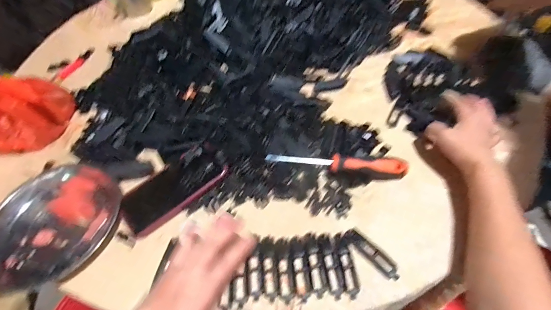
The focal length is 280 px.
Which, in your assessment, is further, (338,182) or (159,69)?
(159,69)

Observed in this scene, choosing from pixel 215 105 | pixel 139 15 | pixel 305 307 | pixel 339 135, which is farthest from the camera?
pixel 139 15

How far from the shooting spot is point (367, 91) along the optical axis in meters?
0.55

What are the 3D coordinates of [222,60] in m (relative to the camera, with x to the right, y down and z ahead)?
(-0.114, -0.202, 0.603)

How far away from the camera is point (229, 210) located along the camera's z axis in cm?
41.5

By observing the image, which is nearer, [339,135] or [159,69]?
[339,135]

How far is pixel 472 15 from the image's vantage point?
0.66 m

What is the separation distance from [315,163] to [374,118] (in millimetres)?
159

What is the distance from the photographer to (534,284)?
0.851 ft

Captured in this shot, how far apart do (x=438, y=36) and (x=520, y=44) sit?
15.6 centimetres

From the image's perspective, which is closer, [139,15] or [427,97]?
[427,97]

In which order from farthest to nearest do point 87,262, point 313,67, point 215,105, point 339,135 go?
point 313,67
point 215,105
point 339,135
point 87,262

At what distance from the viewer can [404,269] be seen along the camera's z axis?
34.8 centimetres

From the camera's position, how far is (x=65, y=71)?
2.188ft

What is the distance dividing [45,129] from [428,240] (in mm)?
669

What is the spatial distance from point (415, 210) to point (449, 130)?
124 mm

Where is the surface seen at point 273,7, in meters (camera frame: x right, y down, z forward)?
(-0.005, -0.309, 0.591)

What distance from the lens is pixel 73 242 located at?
1.299ft

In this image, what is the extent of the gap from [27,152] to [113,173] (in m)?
0.20

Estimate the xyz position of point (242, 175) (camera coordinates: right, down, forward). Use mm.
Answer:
(-51, 32, 435)

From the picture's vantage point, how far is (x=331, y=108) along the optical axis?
518 mm

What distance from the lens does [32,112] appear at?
497 mm

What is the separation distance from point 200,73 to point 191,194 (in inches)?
11.52
